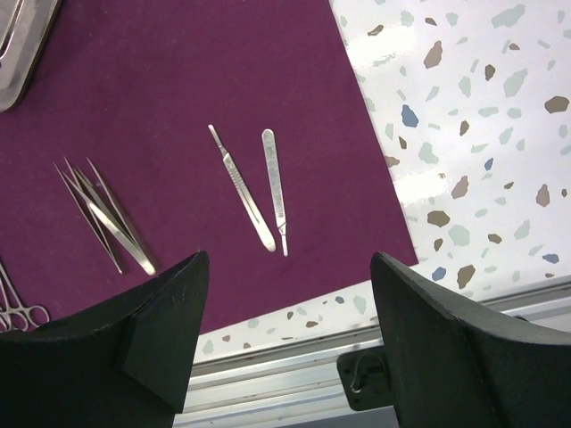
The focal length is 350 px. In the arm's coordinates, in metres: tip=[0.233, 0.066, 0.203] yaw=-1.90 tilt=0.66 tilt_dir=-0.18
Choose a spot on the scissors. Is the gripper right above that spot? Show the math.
Scissors: at (16, 316)
Where the gripper would land: (314, 194)
Offset right in the picture ≈ -0.346 m
Offset up in the picture ≈ -0.151 m
Picture right, in the arm's axes = (cos(yaw), sin(yaw)) = (cos(-1.90), sin(-1.90)) = (-0.323, -0.946)
Picture up, in the arm's axes = (-sin(yaw), cos(yaw)) = (0.946, -0.323)
Move = offset right × picture right + offset up × picture up = -0.346 × (-0.323, -0.946) + (-0.151) × (0.946, -0.323) = (-0.031, 0.376) m
Goal = tip + move = (0.233, 0.066) + (-0.031, 0.376) = (0.202, 0.442) m
Length of the move = √((-0.031)² + 0.376²) = 0.377 m
Lined up (within 0.02 m)? 0.377 ≥ 0.02, so no
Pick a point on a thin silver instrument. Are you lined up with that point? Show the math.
Thin silver instrument: at (264, 234)
Where the gripper would land: (314, 194)
Offset right in the picture ≈ -0.048 m
Offset up in the picture ≈ -0.041 m
Picture right, in the arm's axes = (cos(yaw), sin(yaw)) = (cos(-1.90), sin(-1.90)) = (-0.323, -0.946)
Picture up, in the arm's axes = (-sin(yaw), cos(yaw)) = (0.946, -0.323)
Move = offset right × picture right + offset up × picture up = -0.048 × (-0.323, -0.946) + (-0.041) × (0.946, -0.323) = (-0.023, 0.059) m
Goal = tip + move = (0.233, 0.066) + (-0.023, 0.059) = (0.210, 0.125) m
Length of the move = √((-0.023)² + 0.059²) = 0.063 m
Lined up (within 0.02 m)? 0.063 ≥ 0.02, so no
